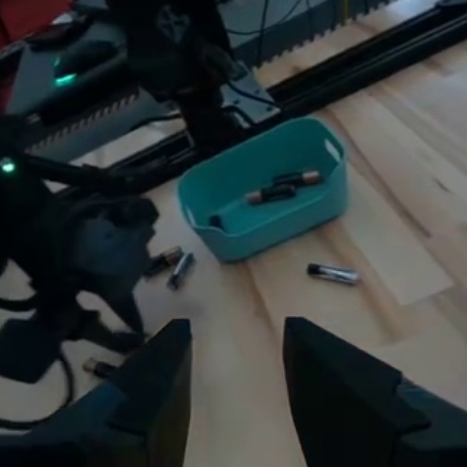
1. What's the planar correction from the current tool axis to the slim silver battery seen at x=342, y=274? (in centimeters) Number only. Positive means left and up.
(-11.5, -9.3)
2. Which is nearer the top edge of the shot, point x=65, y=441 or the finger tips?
The finger tips.
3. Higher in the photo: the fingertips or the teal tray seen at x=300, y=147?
The teal tray seen at x=300, y=147.
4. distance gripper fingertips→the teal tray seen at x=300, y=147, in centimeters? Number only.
40.5
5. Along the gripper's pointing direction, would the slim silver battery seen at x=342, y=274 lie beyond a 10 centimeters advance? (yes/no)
Yes.
